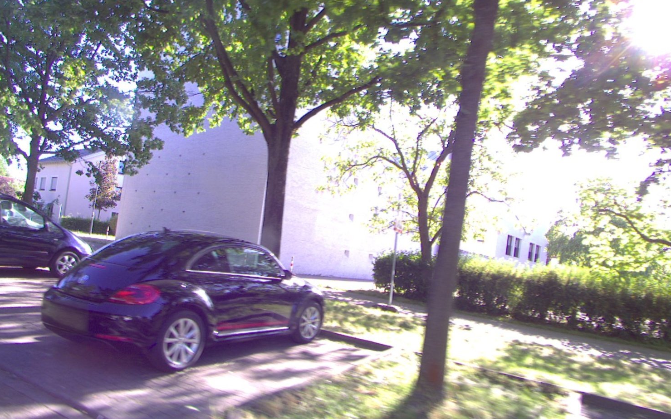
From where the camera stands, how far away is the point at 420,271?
688 inches

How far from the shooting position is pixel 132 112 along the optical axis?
60.5ft

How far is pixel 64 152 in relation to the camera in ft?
57.1

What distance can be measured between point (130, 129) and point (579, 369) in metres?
15.9

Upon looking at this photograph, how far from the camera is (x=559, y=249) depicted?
46624 millimetres

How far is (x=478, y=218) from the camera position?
19012mm

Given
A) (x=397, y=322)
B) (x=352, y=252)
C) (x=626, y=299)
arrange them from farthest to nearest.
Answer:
(x=352, y=252) > (x=626, y=299) > (x=397, y=322)

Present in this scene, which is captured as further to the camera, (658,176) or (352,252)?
(352,252)

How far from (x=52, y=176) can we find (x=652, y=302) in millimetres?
55032

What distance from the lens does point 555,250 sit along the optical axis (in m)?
46.3

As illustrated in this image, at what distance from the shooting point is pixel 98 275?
4495mm

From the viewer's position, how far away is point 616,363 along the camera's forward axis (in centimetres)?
878

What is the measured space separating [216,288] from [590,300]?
1351 cm

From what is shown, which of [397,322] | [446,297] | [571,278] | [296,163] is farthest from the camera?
[296,163]

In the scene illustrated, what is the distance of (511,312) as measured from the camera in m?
15.4

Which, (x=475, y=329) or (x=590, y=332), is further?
(x=590, y=332)

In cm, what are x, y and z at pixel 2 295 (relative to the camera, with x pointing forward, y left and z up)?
(736, 568, -141)

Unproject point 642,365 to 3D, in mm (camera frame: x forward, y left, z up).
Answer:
(9096, -6198, -3048)

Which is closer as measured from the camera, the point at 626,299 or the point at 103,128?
the point at 626,299

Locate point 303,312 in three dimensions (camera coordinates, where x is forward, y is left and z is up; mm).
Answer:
(6718, 495, -1510)

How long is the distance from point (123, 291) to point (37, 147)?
1631cm

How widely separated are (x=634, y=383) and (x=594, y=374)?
1.83ft

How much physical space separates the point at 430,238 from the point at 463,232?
13.7 meters
